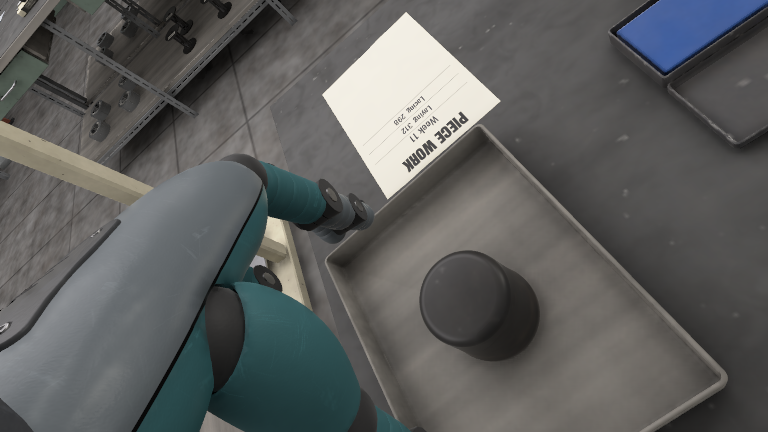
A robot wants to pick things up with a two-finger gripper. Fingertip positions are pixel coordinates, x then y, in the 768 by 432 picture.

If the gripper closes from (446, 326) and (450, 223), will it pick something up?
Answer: No

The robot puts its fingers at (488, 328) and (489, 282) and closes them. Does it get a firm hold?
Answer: No

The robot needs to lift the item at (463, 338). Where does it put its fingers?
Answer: [[449, 360], [508, 253]]

